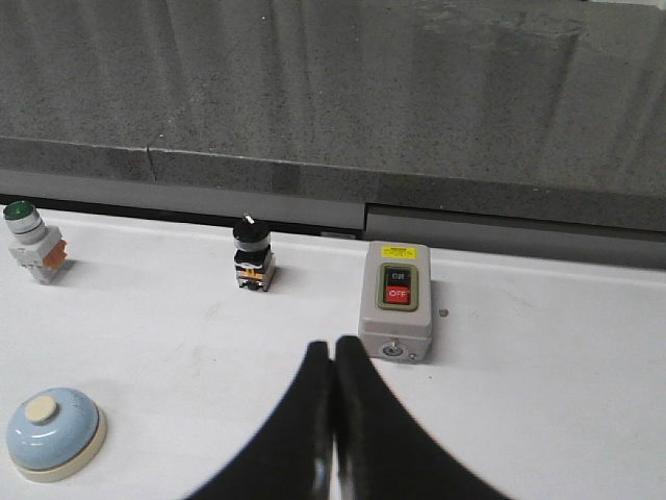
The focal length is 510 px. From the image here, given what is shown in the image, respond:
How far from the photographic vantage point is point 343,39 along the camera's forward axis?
0.76 meters

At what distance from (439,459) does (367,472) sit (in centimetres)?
1.0

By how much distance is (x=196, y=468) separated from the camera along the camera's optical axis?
0.37m

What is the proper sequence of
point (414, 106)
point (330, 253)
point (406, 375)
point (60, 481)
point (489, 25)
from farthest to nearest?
point (489, 25)
point (414, 106)
point (330, 253)
point (406, 375)
point (60, 481)

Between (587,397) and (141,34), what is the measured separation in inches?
28.79

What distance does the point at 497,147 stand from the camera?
0.53 m

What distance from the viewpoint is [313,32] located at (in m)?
0.78

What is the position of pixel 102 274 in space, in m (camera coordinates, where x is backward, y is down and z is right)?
(-0.511, 0.036, -0.225)

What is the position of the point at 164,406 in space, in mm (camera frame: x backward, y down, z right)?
(-402, 131, -128)

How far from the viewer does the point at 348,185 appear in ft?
1.66

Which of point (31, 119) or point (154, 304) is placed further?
point (31, 119)

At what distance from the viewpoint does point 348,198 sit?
514 millimetres

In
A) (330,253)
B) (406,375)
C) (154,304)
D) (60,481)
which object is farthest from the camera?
(330,253)

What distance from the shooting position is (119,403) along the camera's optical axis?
403 mm

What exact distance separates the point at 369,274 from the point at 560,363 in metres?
0.18

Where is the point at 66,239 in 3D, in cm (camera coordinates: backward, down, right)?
(-55.2, 0.1, -28.1)

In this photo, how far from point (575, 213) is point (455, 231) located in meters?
0.11

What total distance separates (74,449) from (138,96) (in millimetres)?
401

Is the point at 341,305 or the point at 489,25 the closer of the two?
the point at 341,305

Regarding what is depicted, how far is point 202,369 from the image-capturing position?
0.43 metres

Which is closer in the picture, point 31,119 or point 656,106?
point 31,119

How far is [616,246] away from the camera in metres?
0.52

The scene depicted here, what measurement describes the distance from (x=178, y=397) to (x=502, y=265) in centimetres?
33.5
